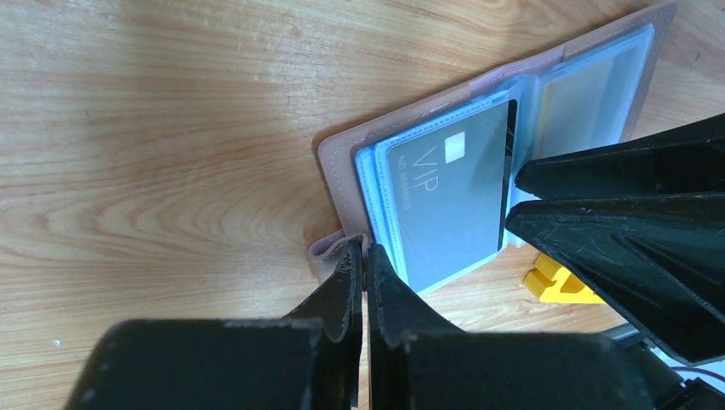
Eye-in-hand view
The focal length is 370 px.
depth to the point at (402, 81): 12.1 cm
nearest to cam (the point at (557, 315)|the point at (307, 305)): the point at (307, 305)
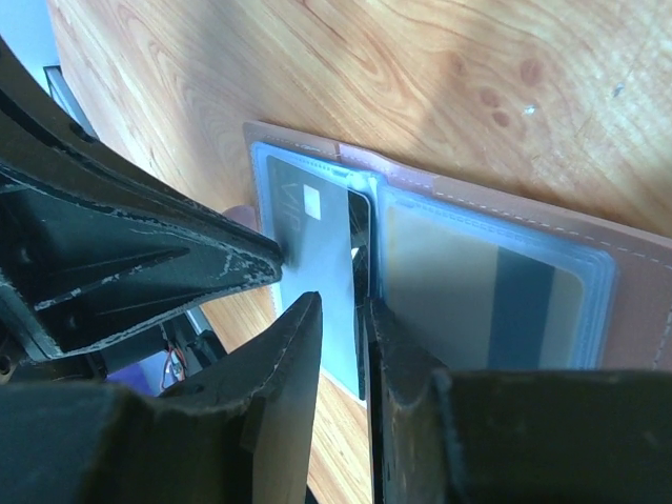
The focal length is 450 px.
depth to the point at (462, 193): 10.7 cm
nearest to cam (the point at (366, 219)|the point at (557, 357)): the point at (557, 357)
